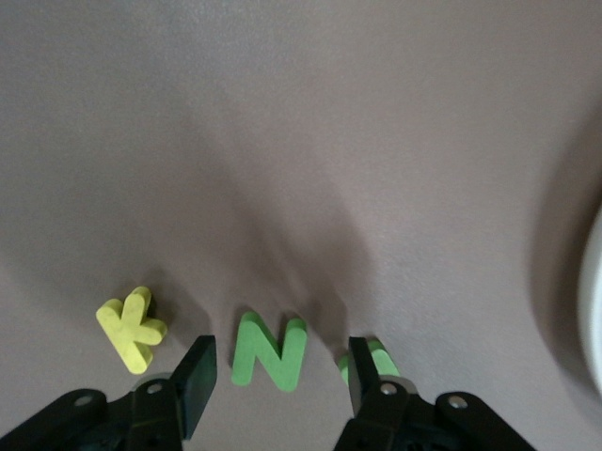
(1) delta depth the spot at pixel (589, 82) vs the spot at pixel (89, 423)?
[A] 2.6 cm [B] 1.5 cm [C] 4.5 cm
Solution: [C] 4.5 cm
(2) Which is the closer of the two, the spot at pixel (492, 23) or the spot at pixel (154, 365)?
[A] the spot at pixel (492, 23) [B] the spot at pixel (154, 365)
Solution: [A] the spot at pixel (492, 23)
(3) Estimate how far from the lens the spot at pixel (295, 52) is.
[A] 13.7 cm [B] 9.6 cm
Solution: [A] 13.7 cm
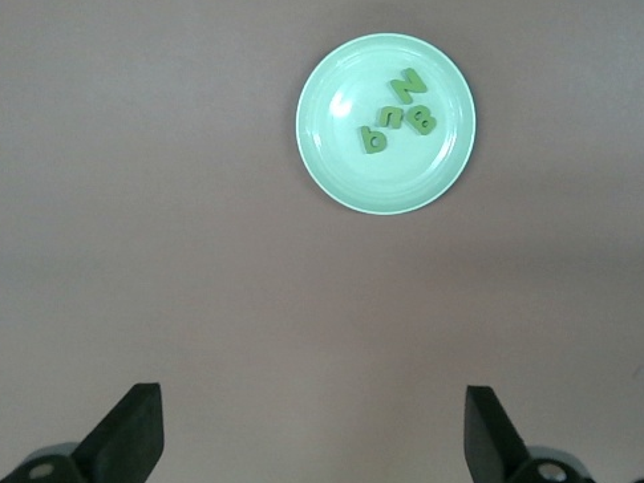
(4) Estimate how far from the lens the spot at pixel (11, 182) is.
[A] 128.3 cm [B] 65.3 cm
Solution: [B] 65.3 cm
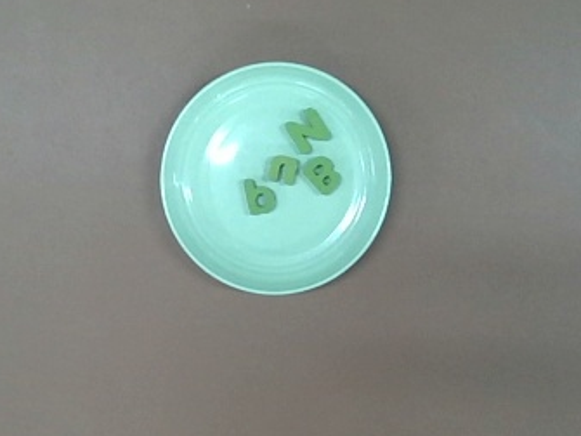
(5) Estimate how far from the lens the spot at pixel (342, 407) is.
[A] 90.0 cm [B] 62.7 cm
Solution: [B] 62.7 cm
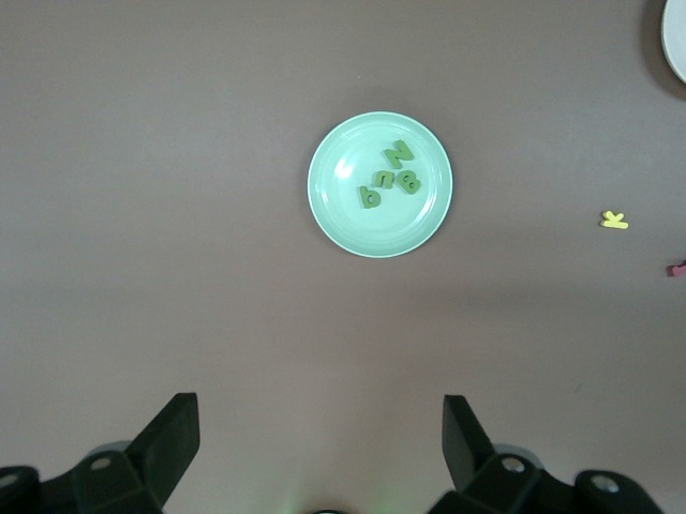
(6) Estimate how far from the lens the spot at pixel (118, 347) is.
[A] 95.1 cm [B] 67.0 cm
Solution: [B] 67.0 cm
